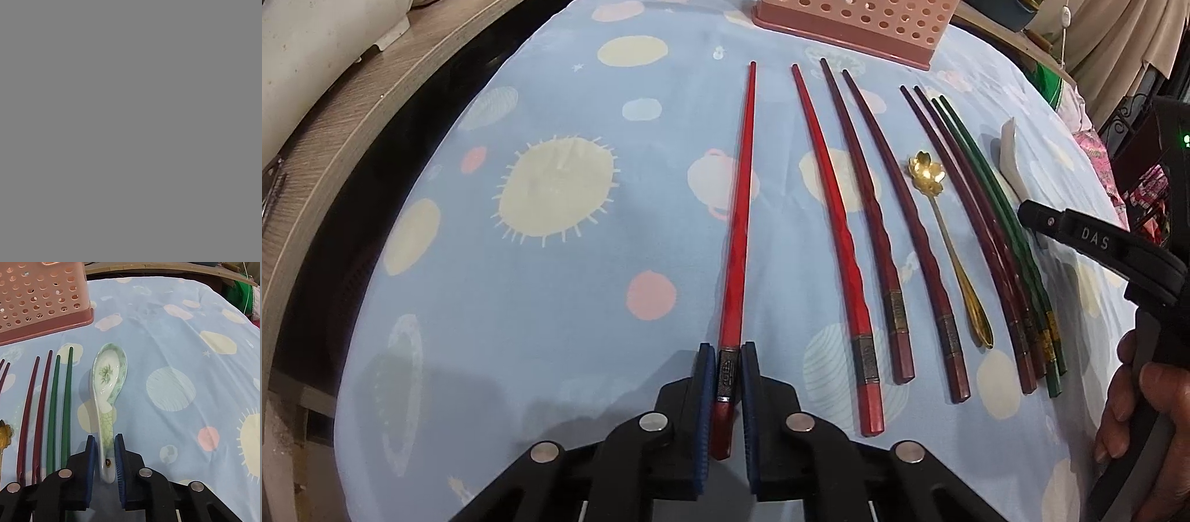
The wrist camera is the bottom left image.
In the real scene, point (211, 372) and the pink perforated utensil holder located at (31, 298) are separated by 24.3 centimeters, point to point.
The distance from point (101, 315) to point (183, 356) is 14.7 centimeters.
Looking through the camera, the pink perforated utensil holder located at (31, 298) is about 17.8 centimeters away.
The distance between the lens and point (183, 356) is 17.5 centimeters.
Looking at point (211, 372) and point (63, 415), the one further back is point (211, 372).
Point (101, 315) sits 24.4 centimeters from the camera.
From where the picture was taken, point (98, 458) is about 11.4 centimeters away.
